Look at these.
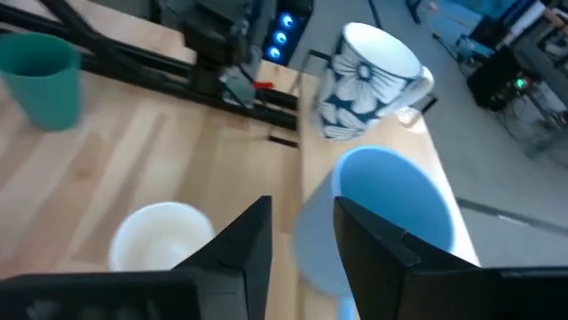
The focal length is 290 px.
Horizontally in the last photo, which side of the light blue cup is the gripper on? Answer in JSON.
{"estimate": "left"}
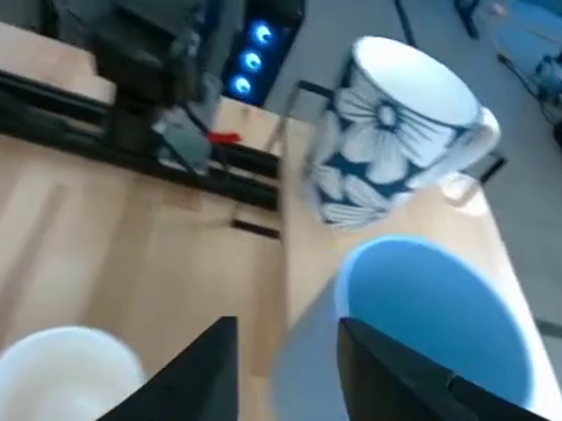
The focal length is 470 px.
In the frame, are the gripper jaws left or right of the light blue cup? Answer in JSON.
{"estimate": "left"}
